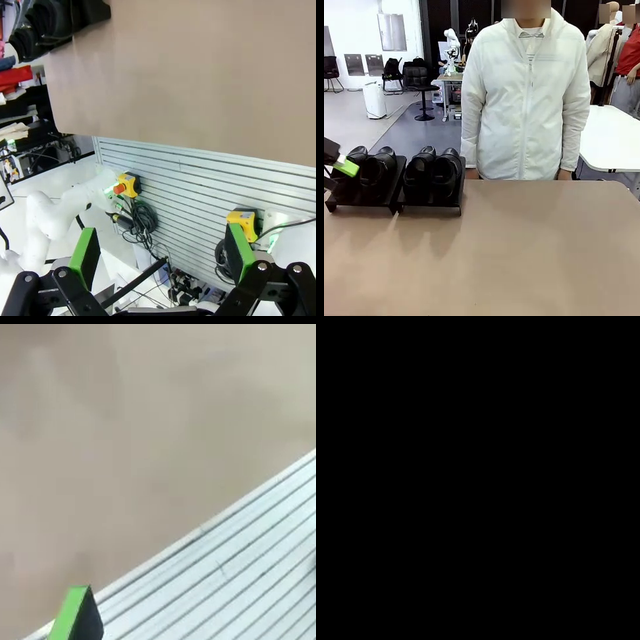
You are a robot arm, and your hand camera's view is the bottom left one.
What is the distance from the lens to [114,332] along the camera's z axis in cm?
49.3

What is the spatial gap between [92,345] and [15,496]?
0.639 ft

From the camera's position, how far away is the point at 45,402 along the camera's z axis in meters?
0.45

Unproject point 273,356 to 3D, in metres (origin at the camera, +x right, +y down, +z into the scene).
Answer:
(0.170, -0.189, 0.598)

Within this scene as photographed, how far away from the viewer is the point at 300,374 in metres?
0.62

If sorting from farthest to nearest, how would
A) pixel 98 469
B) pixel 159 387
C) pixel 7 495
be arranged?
1. pixel 159 387
2. pixel 98 469
3. pixel 7 495

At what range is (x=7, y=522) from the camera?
0.42 m

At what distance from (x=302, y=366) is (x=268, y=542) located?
0.31 m

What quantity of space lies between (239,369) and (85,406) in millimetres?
229

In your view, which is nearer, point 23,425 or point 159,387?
point 23,425

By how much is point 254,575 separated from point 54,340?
0.49m

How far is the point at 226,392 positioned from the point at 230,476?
0.11 metres

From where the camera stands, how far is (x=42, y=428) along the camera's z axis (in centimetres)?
44.6

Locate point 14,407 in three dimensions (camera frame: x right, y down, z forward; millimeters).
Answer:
(-155, -78, 434)

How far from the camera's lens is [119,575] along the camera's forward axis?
18.24 inches

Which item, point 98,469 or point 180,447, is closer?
point 98,469

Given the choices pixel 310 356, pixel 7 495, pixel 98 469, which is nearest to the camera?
pixel 7 495

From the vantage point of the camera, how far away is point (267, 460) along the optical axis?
0.57 metres

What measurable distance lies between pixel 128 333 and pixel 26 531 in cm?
26.4

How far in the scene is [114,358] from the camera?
489mm

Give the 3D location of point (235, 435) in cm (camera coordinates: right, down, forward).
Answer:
(10.2, -6.1, 55.0)

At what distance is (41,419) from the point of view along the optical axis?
44.6 cm
